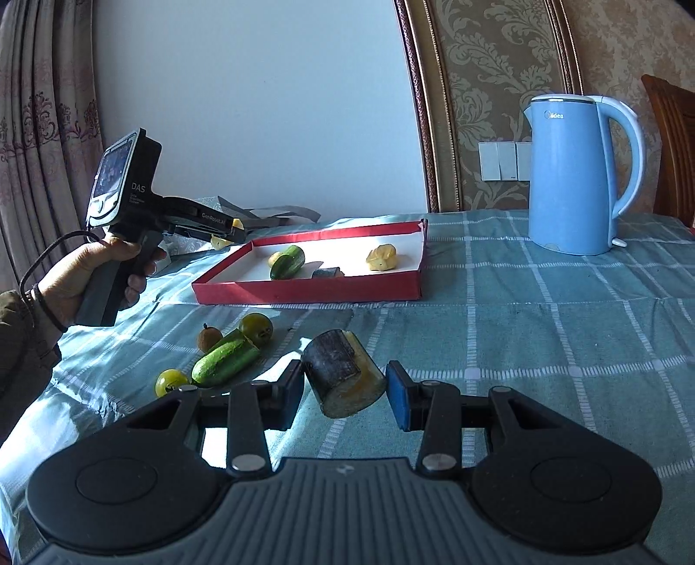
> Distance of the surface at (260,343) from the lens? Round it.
31 cm or so.
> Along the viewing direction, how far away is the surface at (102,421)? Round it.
About 23 cm from the camera.
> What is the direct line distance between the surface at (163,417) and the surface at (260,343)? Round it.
roughly 24 cm
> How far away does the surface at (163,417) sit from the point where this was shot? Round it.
Its depth is about 7 cm.
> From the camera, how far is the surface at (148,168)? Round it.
24 cm, roughly.
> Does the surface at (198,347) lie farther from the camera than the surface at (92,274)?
Yes
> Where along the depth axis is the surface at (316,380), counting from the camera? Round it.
That's 12 cm.
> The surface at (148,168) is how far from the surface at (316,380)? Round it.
Somewhere around 24 cm.
